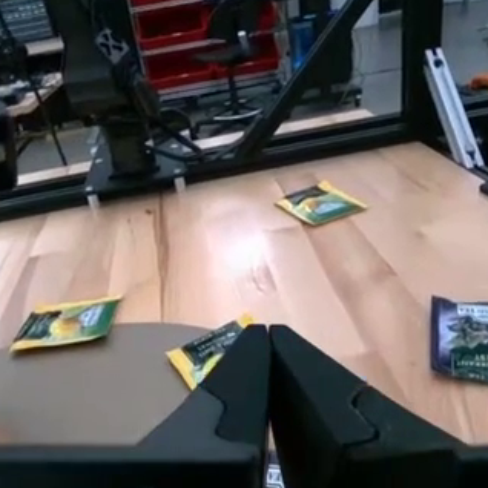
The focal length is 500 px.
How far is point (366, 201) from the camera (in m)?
0.50
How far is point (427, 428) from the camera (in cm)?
6.2
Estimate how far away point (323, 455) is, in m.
0.07
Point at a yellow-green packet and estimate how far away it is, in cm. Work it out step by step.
Pixel: (68, 323)
Endpoints: (19, 330), (112, 317)
Apparent span = sqrt((112 - 19)^2 + (330 - 317)^2) = 94 px
Real span: about 7.5 cm
Distance = focal length * real span / apparent span = 500 * 7.5 / 94 = 39.9 cm
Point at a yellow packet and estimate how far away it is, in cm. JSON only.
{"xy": [194, 358], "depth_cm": 32.7}
